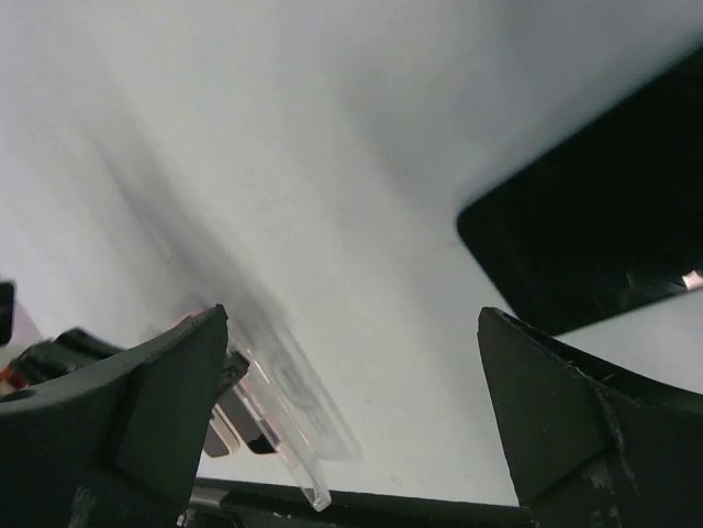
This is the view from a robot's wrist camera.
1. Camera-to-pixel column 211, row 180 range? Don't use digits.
twenty-nine centimetres
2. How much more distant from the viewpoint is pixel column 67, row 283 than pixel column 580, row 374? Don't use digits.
forty-eight centimetres
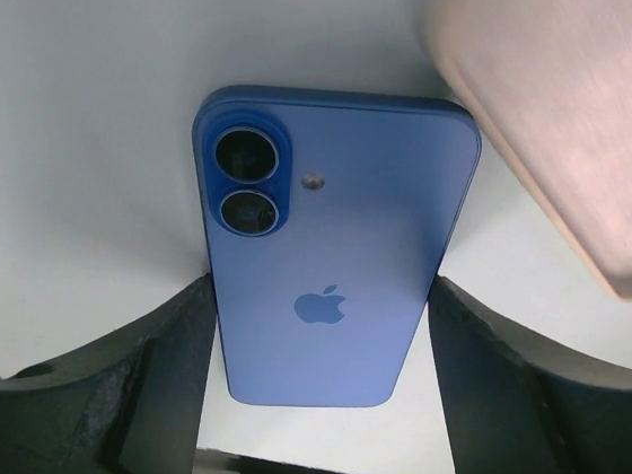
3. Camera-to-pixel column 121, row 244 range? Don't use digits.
thirteen centimetres
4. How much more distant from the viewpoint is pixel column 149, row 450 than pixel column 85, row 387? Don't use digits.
two centimetres
